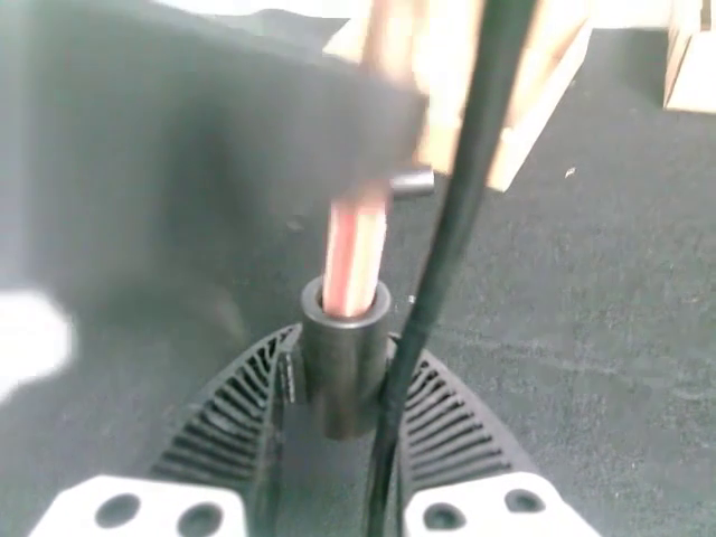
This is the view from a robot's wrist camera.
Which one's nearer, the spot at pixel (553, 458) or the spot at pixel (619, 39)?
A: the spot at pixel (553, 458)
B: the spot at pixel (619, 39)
A

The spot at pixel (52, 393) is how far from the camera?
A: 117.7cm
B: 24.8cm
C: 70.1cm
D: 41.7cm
B

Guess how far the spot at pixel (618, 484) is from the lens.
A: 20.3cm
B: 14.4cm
A

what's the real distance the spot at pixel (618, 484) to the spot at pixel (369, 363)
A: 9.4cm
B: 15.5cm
B

